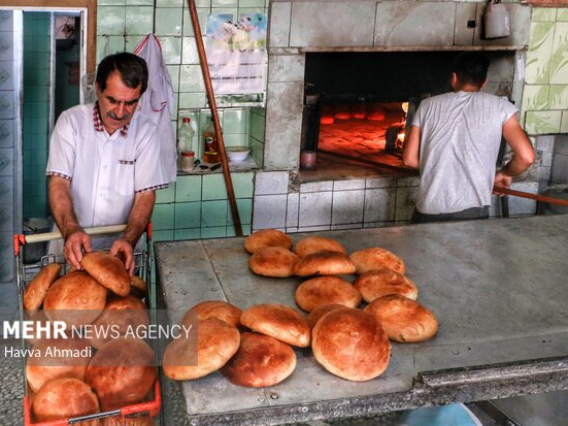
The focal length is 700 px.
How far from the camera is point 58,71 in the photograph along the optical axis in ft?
21.5

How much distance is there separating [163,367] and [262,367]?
31cm

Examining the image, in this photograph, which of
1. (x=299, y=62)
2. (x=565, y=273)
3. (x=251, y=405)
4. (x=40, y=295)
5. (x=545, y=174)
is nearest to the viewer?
(x=251, y=405)

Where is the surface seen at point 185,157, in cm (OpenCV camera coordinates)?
(-68, -38, 480)

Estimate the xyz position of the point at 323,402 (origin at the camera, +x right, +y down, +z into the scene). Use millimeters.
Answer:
(106, 515, 1906)

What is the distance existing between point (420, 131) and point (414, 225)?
3.57 feet

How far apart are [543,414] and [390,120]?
3.66 m

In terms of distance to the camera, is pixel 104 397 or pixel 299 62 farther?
pixel 299 62

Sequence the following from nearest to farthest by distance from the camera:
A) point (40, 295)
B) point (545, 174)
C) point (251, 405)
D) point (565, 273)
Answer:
point (251, 405) → point (40, 295) → point (565, 273) → point (545, 174)

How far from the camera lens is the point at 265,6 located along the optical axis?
4.63 meters

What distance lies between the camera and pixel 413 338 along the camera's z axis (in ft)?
7.26

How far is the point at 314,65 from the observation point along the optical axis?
17.2 ft

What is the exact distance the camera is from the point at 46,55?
5.96 m

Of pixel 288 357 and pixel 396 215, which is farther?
pixel 396 215

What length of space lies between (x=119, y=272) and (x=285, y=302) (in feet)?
1.91

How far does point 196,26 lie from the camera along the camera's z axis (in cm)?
452

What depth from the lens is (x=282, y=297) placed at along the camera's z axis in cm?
251

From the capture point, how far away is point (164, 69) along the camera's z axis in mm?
4470

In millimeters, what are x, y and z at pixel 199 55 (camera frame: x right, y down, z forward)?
(-555, -1036, 4613)

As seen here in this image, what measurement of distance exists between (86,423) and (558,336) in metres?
1.52

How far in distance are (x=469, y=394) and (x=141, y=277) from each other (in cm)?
136

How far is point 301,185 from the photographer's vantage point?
5054mm

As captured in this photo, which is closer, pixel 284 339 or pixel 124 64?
pixel 284 339
